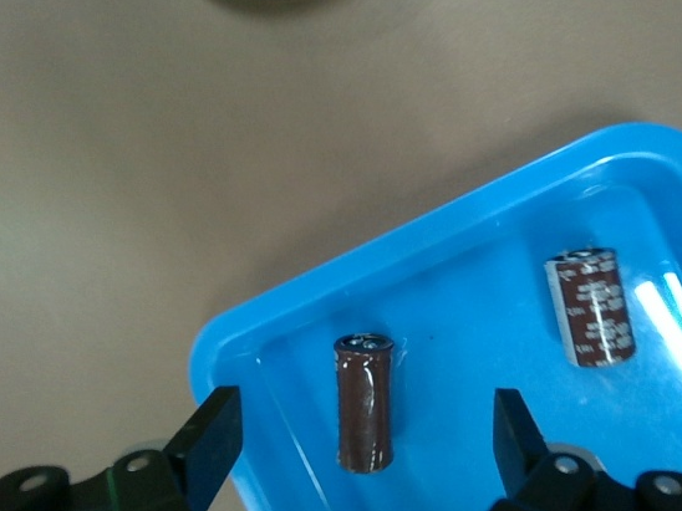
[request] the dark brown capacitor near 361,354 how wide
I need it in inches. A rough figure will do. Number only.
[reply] 1
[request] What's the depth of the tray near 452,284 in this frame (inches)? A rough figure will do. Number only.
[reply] 9
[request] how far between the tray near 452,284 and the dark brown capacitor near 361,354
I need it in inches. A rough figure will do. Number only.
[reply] 2
